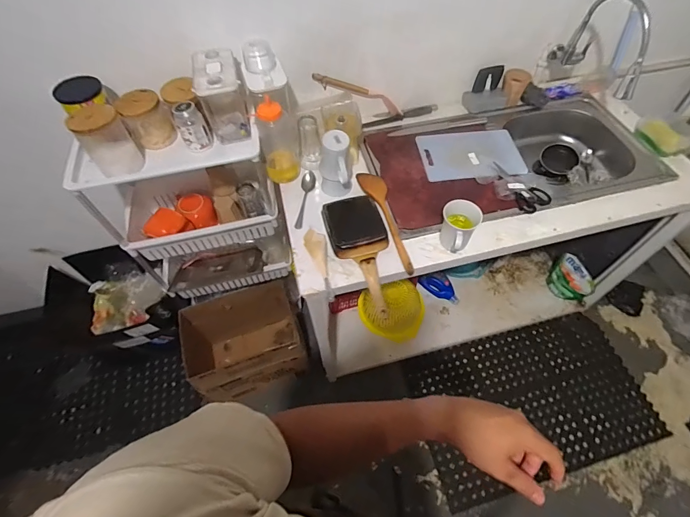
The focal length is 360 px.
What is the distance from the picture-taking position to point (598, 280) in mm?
1376

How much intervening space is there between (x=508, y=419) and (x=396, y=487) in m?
1.018

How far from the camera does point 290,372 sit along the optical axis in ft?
4.642

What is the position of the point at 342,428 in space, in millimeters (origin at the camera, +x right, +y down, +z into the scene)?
(-2, 202, 439)

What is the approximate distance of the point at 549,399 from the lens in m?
1.410

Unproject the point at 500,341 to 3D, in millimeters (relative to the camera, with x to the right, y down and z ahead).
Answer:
(667, 350, 1526)

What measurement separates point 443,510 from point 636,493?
26.57 inches

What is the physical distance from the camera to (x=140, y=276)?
1.462 metres

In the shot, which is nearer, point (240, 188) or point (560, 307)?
point (240, 188)

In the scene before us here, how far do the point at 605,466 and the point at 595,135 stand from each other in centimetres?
116.3

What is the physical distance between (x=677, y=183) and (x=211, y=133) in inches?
50.24

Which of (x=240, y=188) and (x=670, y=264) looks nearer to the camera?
(x=240, y=188)

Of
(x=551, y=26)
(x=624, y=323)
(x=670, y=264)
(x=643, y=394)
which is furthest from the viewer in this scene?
(x=670, y=264)

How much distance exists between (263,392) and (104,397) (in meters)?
0.643

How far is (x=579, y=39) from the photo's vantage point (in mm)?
1024

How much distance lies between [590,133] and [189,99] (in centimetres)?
121.8

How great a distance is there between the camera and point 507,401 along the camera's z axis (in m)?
1.393

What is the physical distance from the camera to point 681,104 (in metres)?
1.325

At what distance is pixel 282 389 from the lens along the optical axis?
1.430 metres

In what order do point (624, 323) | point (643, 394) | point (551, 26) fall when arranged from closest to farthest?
point (551, 26) → point (643, 394) → point (624, 323)

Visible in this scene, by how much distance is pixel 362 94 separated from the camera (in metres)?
1.068

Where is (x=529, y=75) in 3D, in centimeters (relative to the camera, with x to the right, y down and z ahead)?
(59.7, -59.3, 110.9)
